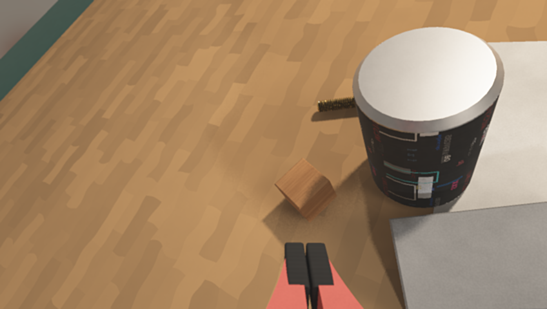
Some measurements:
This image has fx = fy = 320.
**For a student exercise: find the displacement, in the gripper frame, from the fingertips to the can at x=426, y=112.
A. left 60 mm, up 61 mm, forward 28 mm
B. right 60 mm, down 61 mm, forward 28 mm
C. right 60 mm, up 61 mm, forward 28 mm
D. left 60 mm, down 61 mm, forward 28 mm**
C

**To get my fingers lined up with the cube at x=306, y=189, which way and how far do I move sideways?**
Right 10 mm

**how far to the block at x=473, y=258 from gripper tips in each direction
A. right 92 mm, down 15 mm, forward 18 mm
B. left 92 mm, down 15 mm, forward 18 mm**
A

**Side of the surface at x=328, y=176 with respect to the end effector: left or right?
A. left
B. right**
B

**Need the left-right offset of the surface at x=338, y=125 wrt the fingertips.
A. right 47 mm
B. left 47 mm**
A

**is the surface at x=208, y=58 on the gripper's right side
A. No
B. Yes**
A

